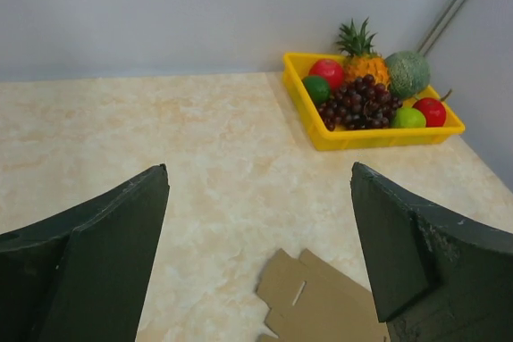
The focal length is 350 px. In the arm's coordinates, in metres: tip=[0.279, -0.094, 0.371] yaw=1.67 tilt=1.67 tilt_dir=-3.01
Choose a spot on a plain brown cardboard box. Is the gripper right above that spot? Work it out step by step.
Plain brown cardboard box: pixel (317, 305)
Where the gripper would land: below the picture
Gap right in the picture ≈ 0.177 m
Gap up in the picture ≈ 0.082 m
Picture right, in the arm's axes = (cos(yaw), sin(yaw)) = (cos(1.67), sin(1.67)) = (-0.099, 0.995)
Picture up, in the arm's axes = (-sin(yaw), cos(yaw)) = (-0.995, -0.099)
Move = gap right × picture right + gap up × picture up = 0.177 × (-0.099, 0.995) + 0.082 × (-0.995, -0.099) = (-0.099, 0.168) m
Goal = tip + move = (0.279, -0.094) + (-0.099, 0.168) = (0.180, 0.074) m
Distance to move = √((-0.099)² + 0.168²) = 0.195 m
Lined up (within 0.02 m)? 0.195 ≥ 0.02, so no
